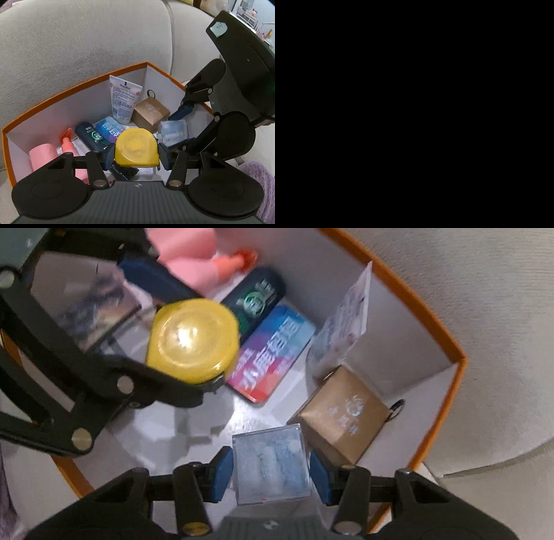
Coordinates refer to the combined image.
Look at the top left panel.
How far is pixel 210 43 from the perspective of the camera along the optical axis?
0.425 meters

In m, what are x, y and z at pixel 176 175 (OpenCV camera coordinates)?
(0.023, 0.034, 0.068)

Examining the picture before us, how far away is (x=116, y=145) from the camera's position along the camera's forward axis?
128 millimetres

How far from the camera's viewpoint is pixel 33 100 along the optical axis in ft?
0.546

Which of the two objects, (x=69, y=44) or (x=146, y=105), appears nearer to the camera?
(x=69, y=44)

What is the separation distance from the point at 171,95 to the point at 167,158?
0.542 feet

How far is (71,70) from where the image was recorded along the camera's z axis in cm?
19.3

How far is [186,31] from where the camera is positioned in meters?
0.320

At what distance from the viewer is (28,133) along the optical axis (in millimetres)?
153

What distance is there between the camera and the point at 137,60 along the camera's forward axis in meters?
0.267

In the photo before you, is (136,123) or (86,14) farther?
(136,123)

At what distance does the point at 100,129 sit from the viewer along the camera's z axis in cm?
24.5

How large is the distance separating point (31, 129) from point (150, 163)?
183mm

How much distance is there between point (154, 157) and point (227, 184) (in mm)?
81

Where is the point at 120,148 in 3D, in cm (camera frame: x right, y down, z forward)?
(-1.6, 3.2, 12.7)

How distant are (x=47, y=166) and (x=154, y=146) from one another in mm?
101

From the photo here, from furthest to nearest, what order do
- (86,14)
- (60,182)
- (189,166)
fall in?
(86,14), (189,166), (60,182)
